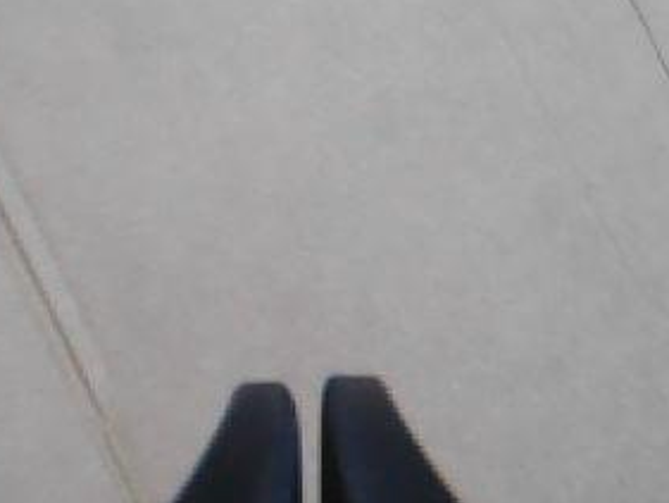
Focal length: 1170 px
Q1. How far back from the lens is pixel 624,218 in centimetres?
A1. Roughly 32.3 centimeters.

Q2. Can you tell how far pixel 522,492 is from the camera in centimetres?
A2. Roughly 30.8 centimeters.

Q3. How far does pixel 467,296 lie from the point of view of this shot in centimetres?
A3. Roughly 31.0 centimeters.

Q4. Please report the distance between the lens and pixel 458,213. Measure in centimetres.
A4. Roughly 31.2 centimeters.

Q5. So how far away from us is pixel 382,156 in this picture in centimetres?
A5. Roughly 30.8 centimeters.

